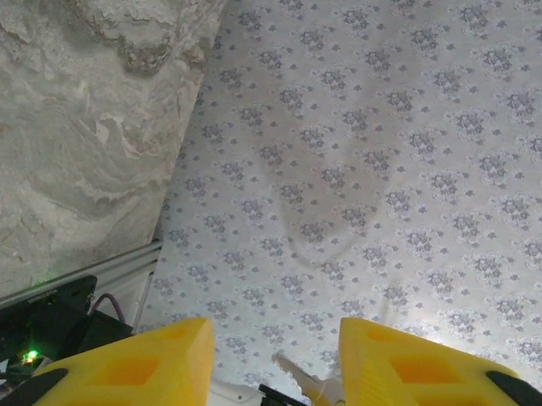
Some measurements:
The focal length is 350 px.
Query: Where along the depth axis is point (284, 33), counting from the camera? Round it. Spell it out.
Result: sixty-seven centimetres
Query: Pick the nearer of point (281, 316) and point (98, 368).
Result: point (98, 368)
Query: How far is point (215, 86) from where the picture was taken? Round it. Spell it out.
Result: seventy-one centimetres
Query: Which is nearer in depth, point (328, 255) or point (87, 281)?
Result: point (87, 281)
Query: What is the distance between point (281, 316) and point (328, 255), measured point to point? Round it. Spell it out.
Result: sixteen centimetres
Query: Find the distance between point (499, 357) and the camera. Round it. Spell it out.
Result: sixty-five centimetres
